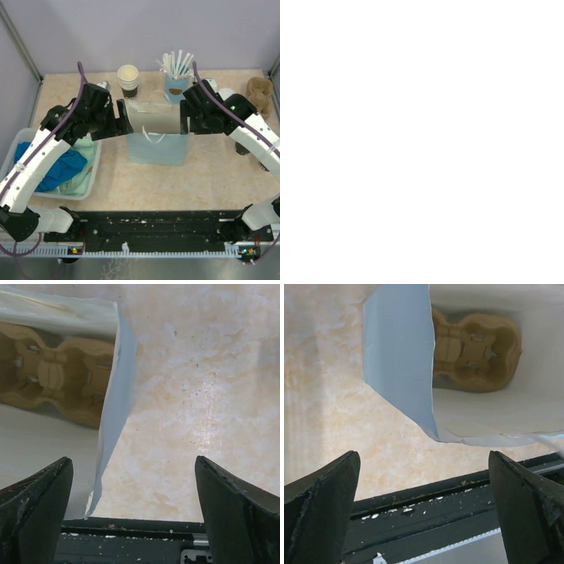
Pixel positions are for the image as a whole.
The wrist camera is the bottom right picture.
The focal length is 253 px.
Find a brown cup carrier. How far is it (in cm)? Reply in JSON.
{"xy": [475, 348], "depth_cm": 39.1}
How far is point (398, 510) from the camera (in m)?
0.459
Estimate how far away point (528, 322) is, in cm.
35.2
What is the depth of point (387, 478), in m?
0.436
